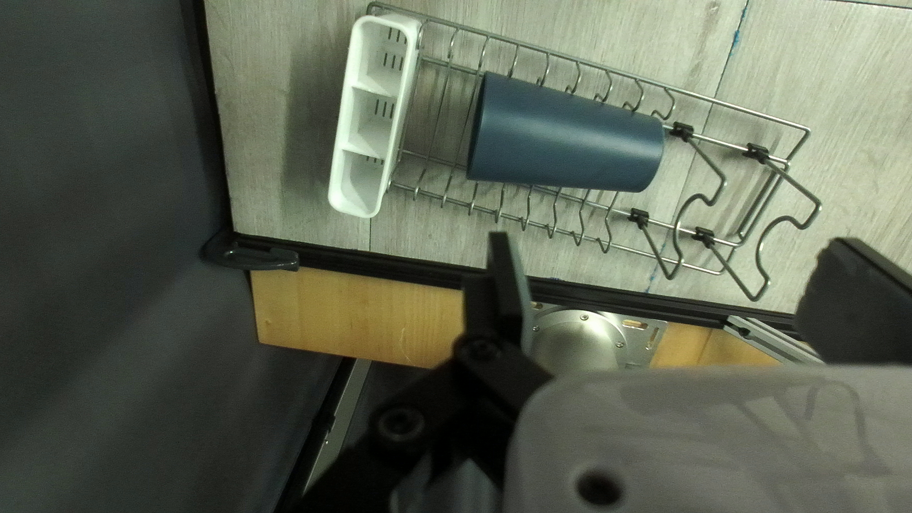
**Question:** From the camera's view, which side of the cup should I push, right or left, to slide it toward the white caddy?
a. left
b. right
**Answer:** b

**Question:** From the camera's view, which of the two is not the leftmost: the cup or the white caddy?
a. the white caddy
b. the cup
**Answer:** b

